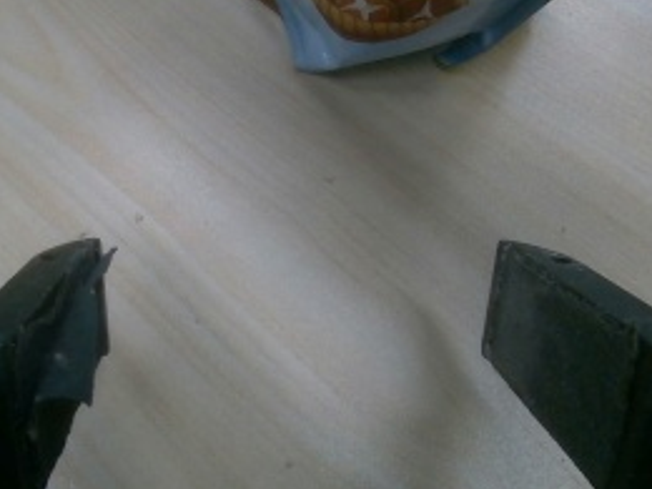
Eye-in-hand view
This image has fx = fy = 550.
Q1. How much distance separates the camera from point column 179, row 399? (Unit: metres)
A1. 0.107

Q2. I need the actual distance from point column 277, row 134 to point column 354, row 384, not the on-screen one. (Unit: metres)
A2. 0.062

Q3. Please tell me the depth of point column 354, row 384 as seen from the camera. (Unit: metres)
A3. 0.114

